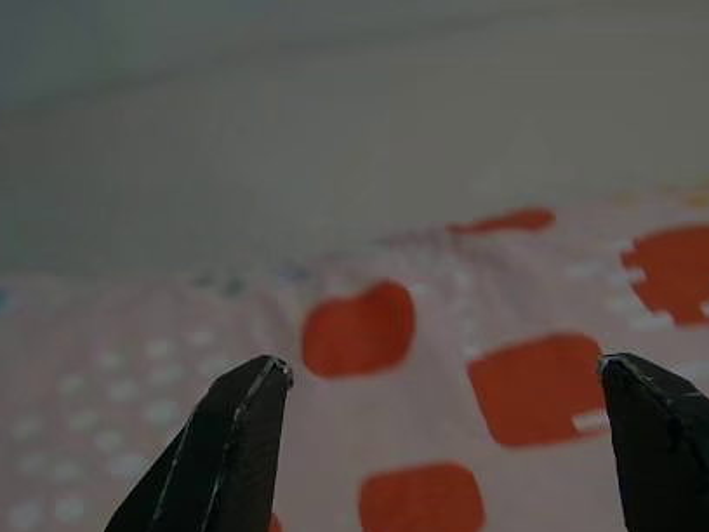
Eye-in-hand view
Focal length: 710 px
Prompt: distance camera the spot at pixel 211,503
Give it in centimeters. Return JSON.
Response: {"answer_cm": 7.4}

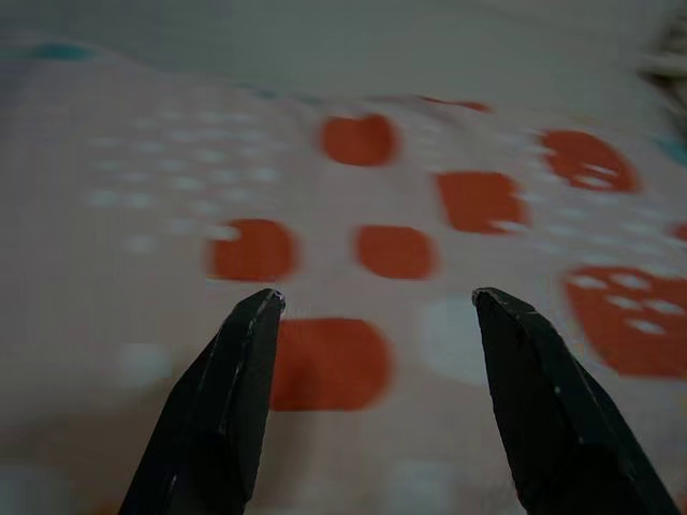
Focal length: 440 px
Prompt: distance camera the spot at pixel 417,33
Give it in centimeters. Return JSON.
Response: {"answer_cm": 77.4}

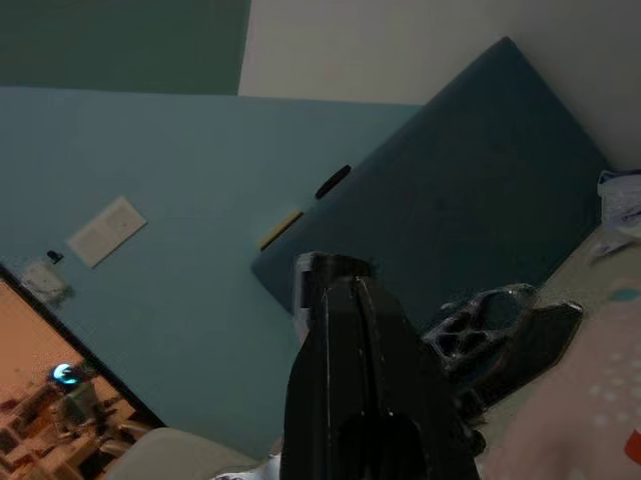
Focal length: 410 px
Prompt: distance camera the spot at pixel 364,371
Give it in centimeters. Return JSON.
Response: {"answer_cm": 7.3}

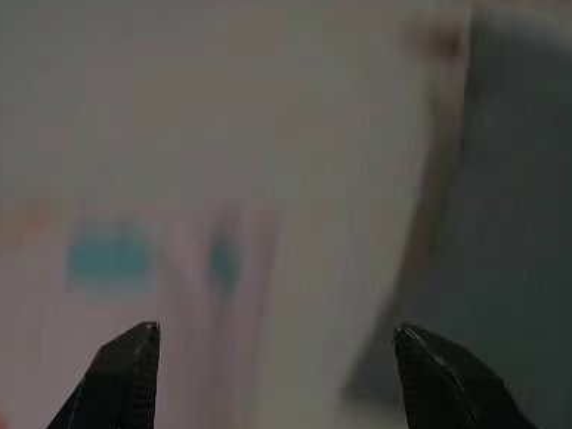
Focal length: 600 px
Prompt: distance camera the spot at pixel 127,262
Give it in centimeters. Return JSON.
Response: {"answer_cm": 36.6}

